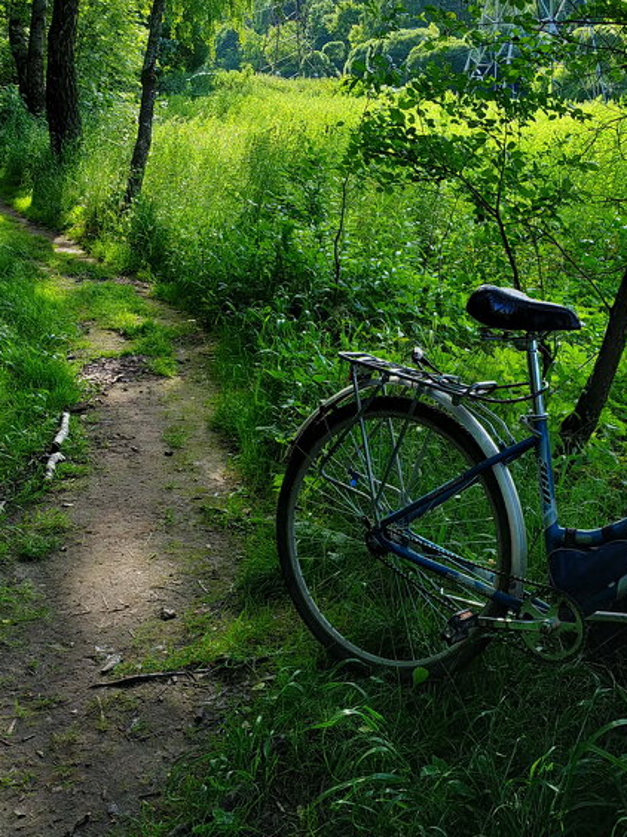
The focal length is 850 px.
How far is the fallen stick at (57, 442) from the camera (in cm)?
459.8
